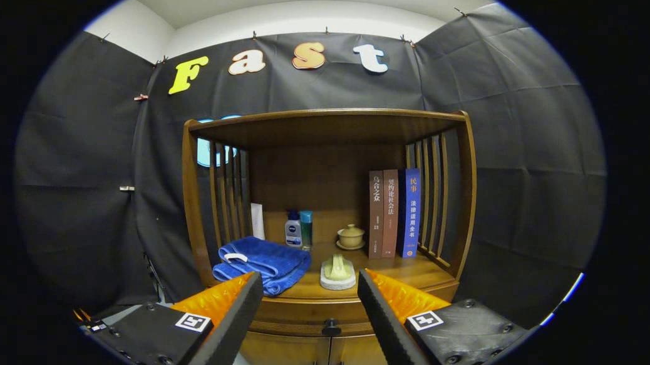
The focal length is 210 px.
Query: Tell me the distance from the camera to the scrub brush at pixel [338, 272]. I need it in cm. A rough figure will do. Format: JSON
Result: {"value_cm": 37}
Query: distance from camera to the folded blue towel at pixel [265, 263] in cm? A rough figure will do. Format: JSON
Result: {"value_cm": 38}
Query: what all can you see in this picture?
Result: there's a wooden shelf with books, a blue cloth, a lidded cup, a brush and a couple of bottles, plus colorful letters on a black backdrop and the gripper's jaws.
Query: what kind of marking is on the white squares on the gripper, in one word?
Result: fiducial
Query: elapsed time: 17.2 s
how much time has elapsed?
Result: 17.2 seconds
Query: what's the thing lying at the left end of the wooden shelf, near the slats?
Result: it's a crumpled blue cloth that looks like a towel.
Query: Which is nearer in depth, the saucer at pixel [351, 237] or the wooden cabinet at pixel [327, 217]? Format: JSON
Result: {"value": "saucer"}
